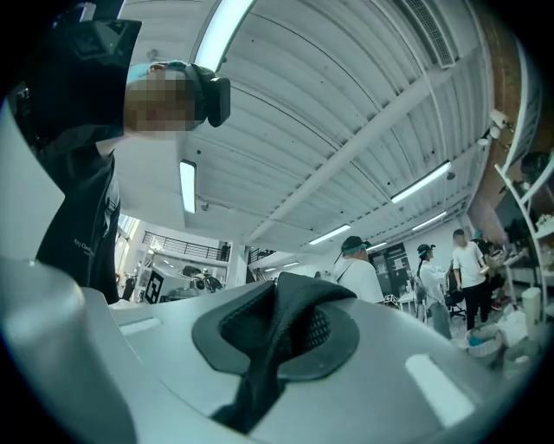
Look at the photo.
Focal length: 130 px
Along the camera's viewing axis, the spot at pixel [229, 187] is 223 centimeters out.
In the real scene, the spot at pixel [292, 226] and the spot at pixel [253, 202] are separated by 137 centimeters, point to point.
Of the spot at pixel [312, 136] and the spot at pixel [283, 202], the more distant from the viewpoint is the spot at pixel [283, 202].
The additional distance from the camera to the spot at pixel [253, 202], beyond the spot at pixel [230, 152], is 101 centimeters.
Between the spot at pixel [292, 226] and the spot at pixel [267, 133], the one that lies farther from the camera is the spot at pixel [292, 226].
